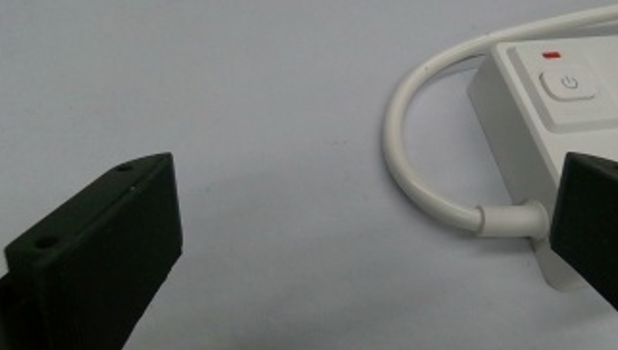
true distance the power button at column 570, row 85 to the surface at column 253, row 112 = 11.4cm
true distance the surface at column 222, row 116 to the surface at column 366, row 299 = 8.6cm
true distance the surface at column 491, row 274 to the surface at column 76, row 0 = 20.5cm
